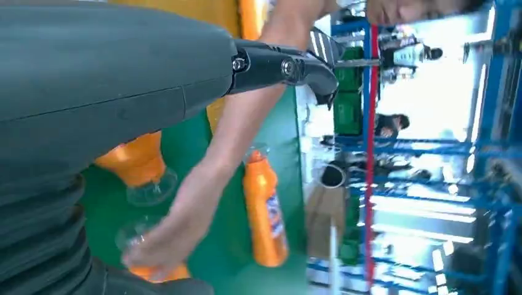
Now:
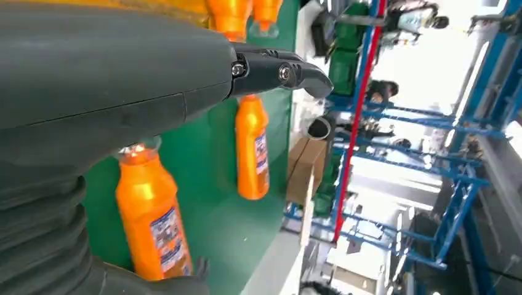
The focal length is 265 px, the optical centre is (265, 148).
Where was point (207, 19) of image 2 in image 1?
hidden
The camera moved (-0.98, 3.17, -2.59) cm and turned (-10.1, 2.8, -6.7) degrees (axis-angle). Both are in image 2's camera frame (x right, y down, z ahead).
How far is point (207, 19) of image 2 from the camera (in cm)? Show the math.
Same point in image 1: hidden, so can't triangulate
Depth by eye ≈ 44.6 cm
